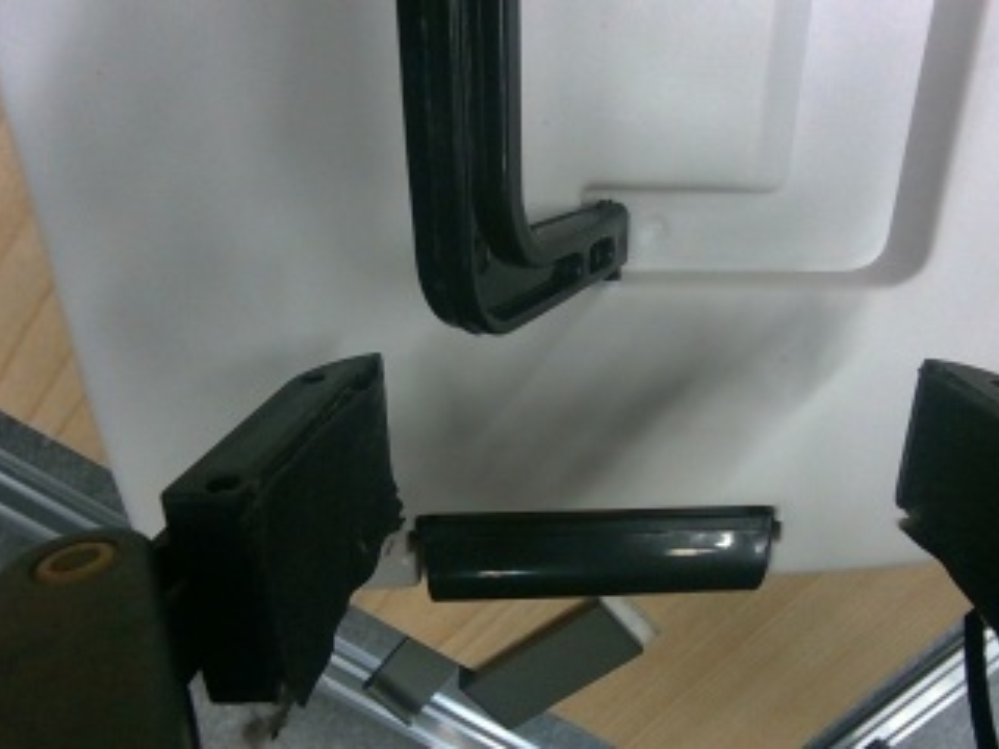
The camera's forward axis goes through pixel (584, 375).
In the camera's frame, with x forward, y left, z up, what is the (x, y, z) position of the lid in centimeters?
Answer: 10.5, 5.4, 2.2
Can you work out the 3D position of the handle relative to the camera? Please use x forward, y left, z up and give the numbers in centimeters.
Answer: 6.6, 1.1, 1.7
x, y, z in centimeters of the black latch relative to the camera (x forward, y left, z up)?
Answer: 12.8, -0.2, -3.3
